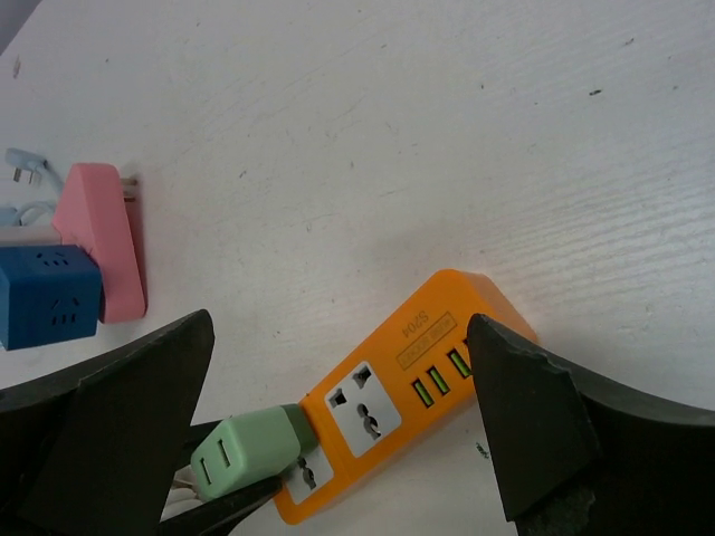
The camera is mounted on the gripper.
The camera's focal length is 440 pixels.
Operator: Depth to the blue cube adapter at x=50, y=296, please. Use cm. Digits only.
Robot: 31.3
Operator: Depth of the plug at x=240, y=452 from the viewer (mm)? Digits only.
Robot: 186
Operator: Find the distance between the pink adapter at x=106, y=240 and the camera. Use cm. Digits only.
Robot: 35.3
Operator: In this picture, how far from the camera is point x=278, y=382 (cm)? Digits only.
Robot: 28.0
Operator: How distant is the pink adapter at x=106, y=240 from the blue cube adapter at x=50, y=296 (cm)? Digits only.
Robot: 6.1
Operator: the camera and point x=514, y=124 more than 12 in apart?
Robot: nope
